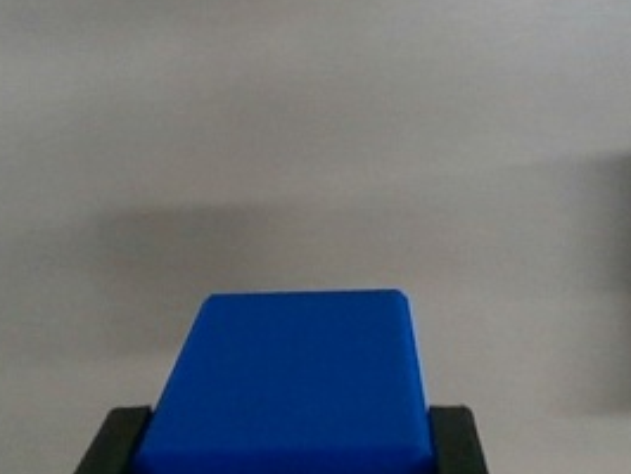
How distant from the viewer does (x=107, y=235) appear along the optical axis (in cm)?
31.9

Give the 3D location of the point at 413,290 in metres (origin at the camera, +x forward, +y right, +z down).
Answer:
(0.319, 0.034, 0.018)

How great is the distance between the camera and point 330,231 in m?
0.314

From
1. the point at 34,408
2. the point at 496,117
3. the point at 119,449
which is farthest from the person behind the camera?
the point at 34,408

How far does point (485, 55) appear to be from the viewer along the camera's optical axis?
29.2cm

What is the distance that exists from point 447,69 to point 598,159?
2.34 inches

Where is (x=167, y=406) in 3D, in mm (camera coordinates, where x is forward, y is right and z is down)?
(155, -24, 27)

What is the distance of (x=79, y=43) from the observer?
299 mm

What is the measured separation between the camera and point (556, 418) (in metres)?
0.330

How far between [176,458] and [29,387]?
214 millimetres

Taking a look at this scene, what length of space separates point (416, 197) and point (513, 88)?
4.9 centimetres

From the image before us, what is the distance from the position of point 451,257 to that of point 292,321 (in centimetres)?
13.7

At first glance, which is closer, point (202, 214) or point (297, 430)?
point (297, 430)

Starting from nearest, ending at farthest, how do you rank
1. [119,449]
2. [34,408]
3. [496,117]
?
[119,449], [496,117], [34,408]

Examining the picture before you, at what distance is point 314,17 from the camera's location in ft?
0.957

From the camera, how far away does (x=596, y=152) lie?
0.300 meters

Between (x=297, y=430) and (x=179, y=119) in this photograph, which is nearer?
(x=297, y=430)

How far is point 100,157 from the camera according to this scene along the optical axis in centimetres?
31.0

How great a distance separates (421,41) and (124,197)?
0.113 m

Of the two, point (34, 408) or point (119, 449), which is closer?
point (119, 449)

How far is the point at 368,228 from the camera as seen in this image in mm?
313

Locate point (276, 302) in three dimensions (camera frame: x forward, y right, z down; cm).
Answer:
(19.7, -0.8, 1.3)

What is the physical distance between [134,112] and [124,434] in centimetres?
17.8
